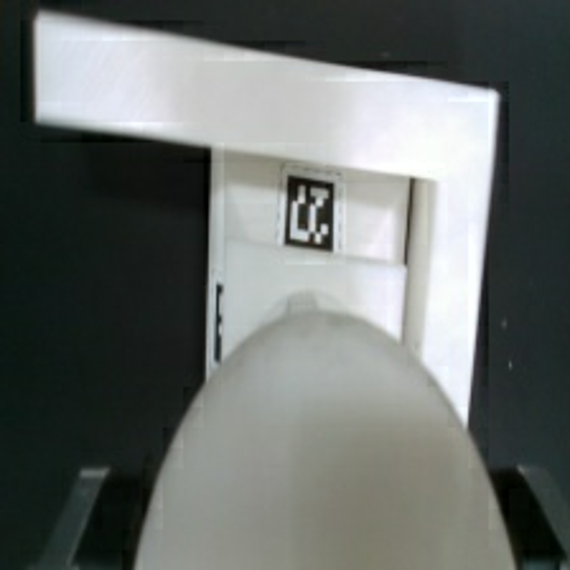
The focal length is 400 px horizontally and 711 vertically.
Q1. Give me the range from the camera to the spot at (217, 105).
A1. About 14.7 centimeters from the camera.

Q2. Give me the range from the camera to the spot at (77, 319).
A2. About 18.9 centimeters from the camera.

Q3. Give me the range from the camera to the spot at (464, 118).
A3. About 14.9 centimeters from the camera.

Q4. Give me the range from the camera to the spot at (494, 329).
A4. About 18.7 centimeters from the camera.

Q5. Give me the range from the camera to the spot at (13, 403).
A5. About 19.3 centimeters from the camera.

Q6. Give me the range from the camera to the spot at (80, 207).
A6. About 18.3 centimeters from the camera.

